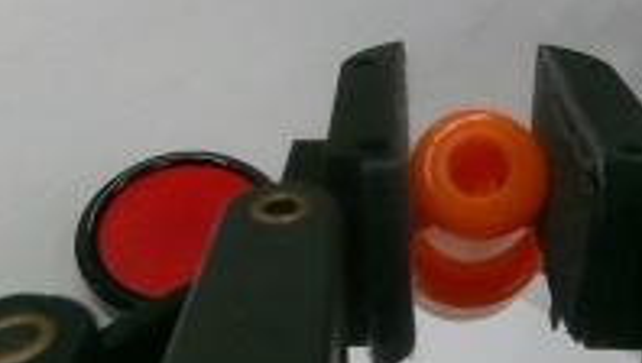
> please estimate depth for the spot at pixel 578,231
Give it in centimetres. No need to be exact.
9 centimetres
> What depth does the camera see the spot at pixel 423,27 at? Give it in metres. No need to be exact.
0.34 metres
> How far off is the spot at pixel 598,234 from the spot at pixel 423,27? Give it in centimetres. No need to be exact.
27 centimetres
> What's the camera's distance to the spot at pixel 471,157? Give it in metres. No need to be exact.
0.10 metres
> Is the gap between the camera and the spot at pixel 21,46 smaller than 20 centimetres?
nope
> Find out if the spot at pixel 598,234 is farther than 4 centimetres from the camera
yep
